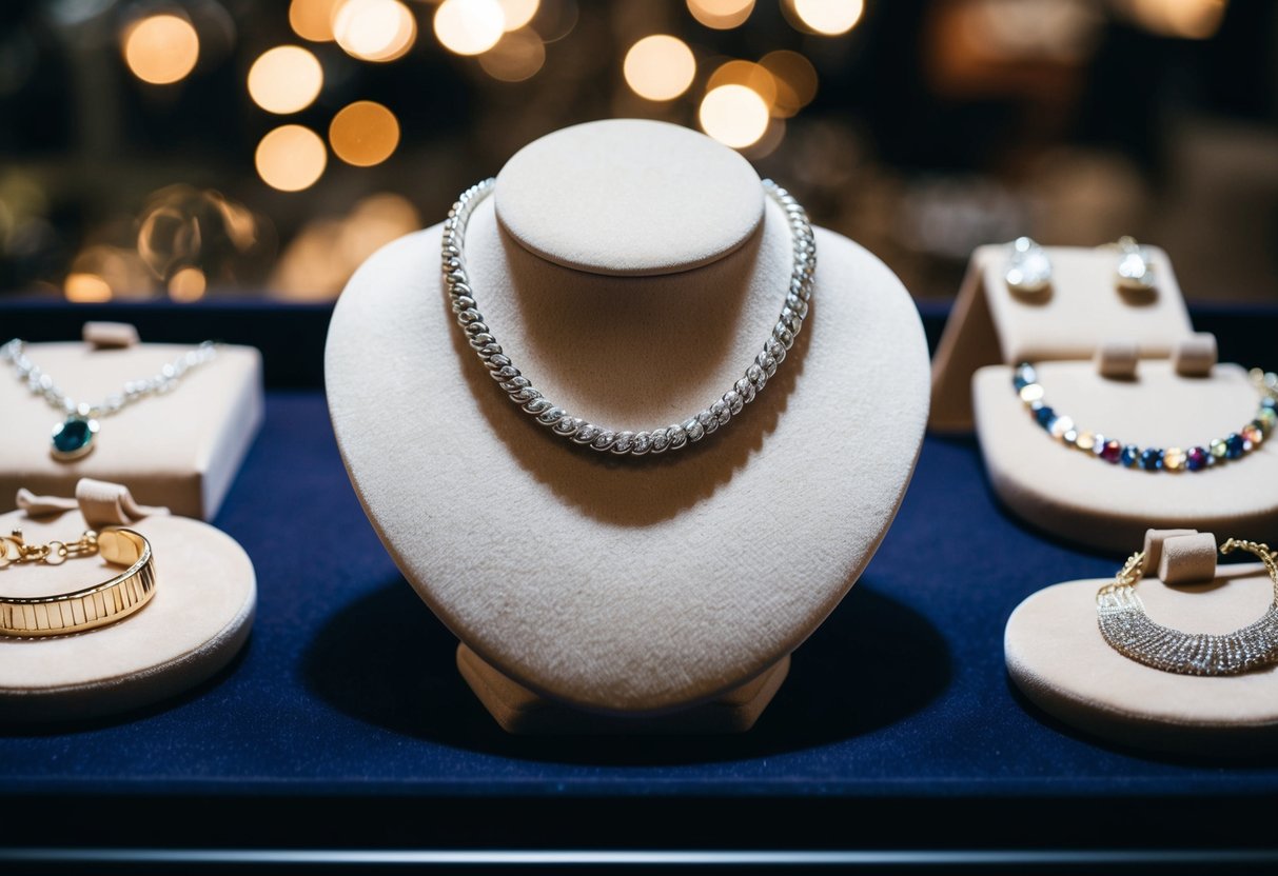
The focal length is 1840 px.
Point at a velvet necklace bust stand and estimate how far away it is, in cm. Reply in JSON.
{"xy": [628, 350], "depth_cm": 59.7}
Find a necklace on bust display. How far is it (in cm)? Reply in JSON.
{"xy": [598, 432], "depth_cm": 58.5}
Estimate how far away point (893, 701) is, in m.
0.605
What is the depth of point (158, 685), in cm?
59.1
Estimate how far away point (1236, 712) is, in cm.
56.5
